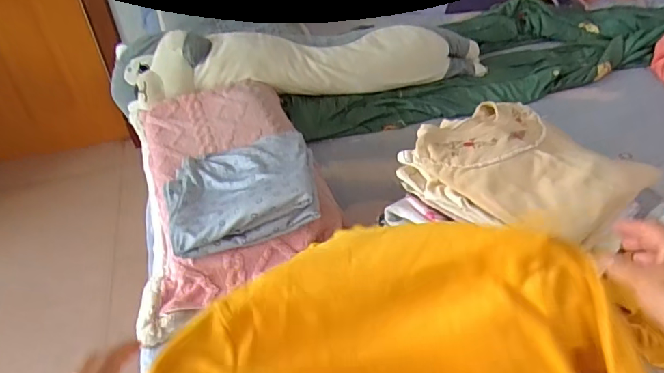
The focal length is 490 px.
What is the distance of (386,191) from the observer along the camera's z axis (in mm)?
1000

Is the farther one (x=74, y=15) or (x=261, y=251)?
(x=74, y=15)

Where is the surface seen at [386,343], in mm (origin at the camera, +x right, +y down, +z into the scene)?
(57, 162, 500)

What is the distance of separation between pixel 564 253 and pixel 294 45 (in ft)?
2.893

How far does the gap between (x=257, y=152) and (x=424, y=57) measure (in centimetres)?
61.2

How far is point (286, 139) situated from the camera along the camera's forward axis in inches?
36.64

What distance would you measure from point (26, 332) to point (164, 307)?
1191 millimetres

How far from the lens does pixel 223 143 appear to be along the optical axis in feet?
3.286

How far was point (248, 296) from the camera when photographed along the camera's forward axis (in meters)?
0.517

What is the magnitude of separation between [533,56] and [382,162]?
0.663 meters

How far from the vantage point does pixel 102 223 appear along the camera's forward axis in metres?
1.979

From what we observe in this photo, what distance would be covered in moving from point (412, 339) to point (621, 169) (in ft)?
1.393

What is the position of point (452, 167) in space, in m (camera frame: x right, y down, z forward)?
(0.179, -0.029, 0.719)

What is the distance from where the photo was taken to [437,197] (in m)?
0.746

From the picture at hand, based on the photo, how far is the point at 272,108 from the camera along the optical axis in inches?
42.06

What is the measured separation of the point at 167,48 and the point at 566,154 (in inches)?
36.49

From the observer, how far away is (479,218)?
27.88 inches

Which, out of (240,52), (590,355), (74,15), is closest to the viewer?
(590,355)

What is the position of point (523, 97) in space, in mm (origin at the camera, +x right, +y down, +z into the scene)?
(510, -237, 1292)

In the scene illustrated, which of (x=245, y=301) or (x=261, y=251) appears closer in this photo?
(x=245, y=301)

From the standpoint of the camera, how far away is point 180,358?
1.668 feet

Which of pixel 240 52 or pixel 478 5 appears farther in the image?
pixel 478 5

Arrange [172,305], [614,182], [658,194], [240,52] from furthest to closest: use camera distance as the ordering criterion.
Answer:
[240,52]
[658,194]
[172,305]
[614,182]
